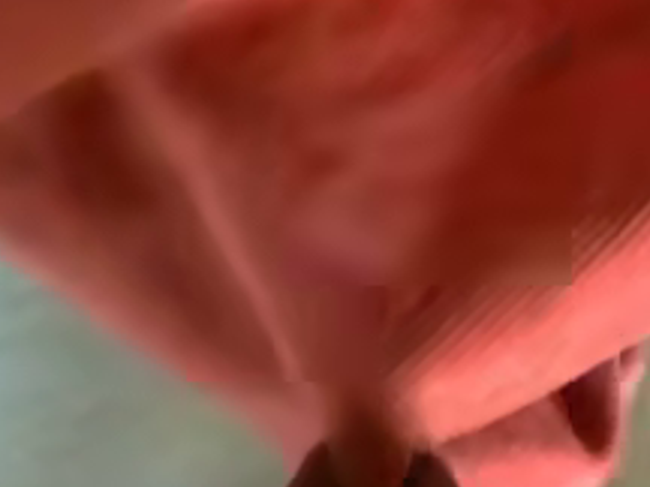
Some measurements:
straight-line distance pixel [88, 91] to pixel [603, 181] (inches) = 2.5
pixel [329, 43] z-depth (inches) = 4.6
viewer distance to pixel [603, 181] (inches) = 4.5
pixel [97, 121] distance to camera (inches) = 4.9
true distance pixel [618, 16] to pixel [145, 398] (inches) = 4.1
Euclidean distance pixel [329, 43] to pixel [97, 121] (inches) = 1.3
